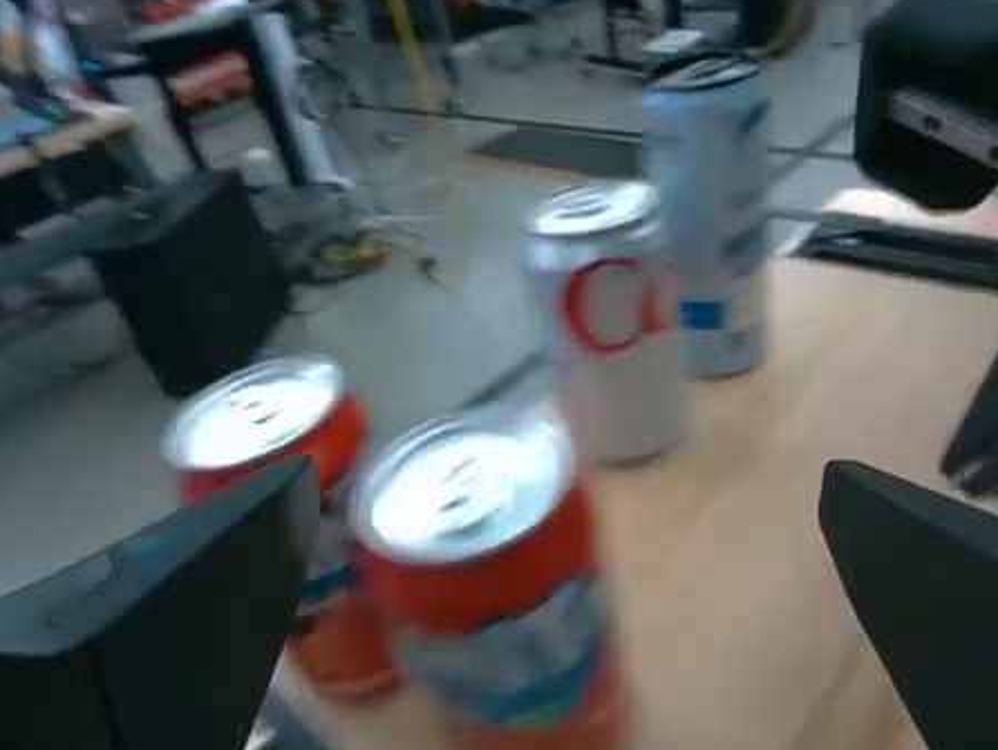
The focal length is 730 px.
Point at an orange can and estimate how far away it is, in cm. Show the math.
Pixel: (471, 513)
Edge pixels: (385, 616), (600, 573)
Size in the image = √((600 − 385)² + (616 − 573)²) = 219 px
Actual size ≈ 5.5 cm
Distance from the camera = focal length × actual size / size in the image = 730 × 5.5 / 219 = 18.3 cm
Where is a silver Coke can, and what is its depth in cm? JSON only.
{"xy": [600, 269], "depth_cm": 29.2}
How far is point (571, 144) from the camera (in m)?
3.55
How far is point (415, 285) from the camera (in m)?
2.71
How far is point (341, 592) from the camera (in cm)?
23.7
